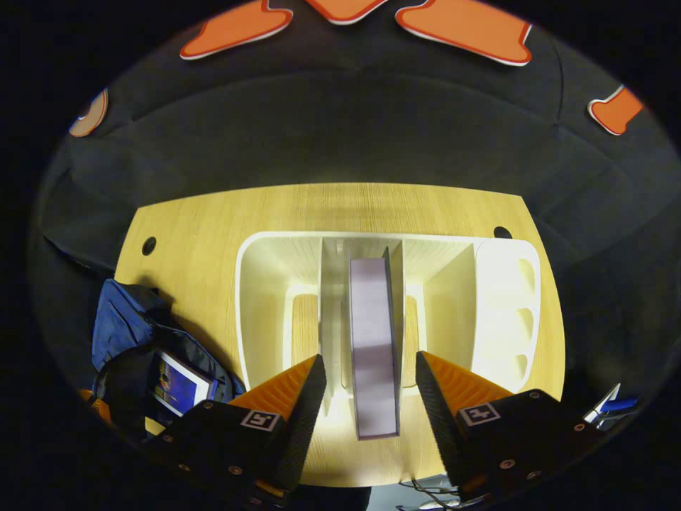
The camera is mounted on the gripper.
> How big is the depth gap between point [476, 165] and point [480, 248], in inches?
5.1 in.
> From the camera, how far is the table located at [204, 235], in inches?
16.8 in.
> Need the closer of point [293, 327] and the shelf located at [260, 312] to the camera.
The shelf located at [260, 312].
> Give the depth of point [176, 216] relative to the camera. (in inches)
17.7 in.
> What's the straight distance from the table located at [204, 235] over to the shelf located at [260, 312], in inches?
11.4 in.
